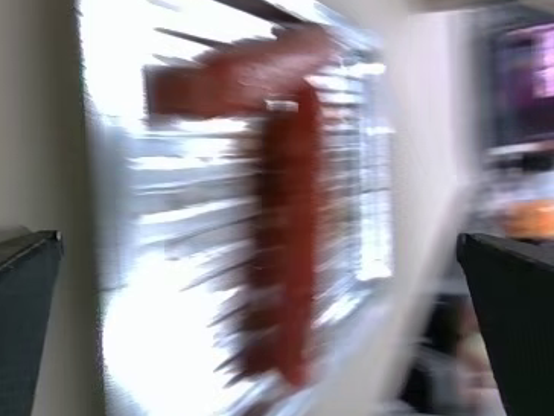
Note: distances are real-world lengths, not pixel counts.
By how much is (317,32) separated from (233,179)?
0.168ft

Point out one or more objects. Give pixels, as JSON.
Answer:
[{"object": "shiny ribbed sausage tray", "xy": [181, 336]}]

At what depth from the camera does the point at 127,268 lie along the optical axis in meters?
0.113

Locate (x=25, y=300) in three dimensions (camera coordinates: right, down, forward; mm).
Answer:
(-35, 13, 80)

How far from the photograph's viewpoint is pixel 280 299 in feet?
0.572

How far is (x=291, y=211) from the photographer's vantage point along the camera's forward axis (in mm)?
173

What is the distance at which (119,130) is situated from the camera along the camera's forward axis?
0.111m

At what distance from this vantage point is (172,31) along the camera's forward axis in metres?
0.128

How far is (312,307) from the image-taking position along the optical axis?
0.175 metres

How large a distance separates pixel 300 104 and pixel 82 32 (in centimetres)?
8.1

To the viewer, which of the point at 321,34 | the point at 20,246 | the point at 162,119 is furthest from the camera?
the point at 321,34

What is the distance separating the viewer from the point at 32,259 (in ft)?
0.281

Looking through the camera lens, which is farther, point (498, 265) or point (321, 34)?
point (321, 34)

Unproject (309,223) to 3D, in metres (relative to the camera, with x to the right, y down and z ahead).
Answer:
(0.009, 0.004, 0.173)

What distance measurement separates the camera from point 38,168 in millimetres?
95

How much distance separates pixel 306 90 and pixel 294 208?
33 millimetres
